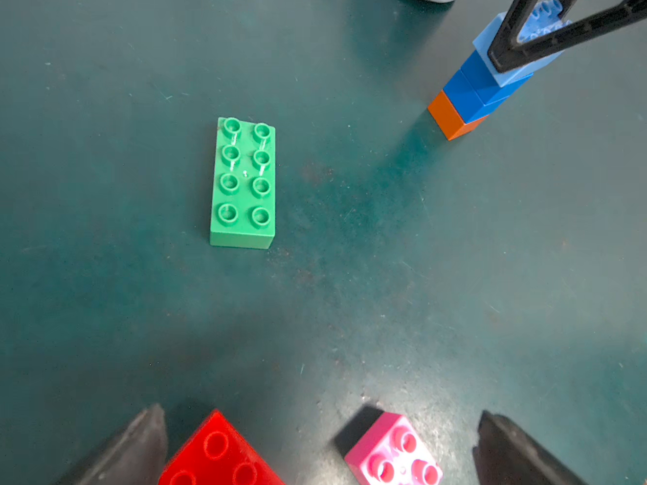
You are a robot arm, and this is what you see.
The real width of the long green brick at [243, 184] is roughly 0.029 meters.
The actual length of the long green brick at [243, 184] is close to 0.066 meters.
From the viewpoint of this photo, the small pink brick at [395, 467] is 0.143 meters away.
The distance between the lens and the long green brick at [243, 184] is 0.169 meters.
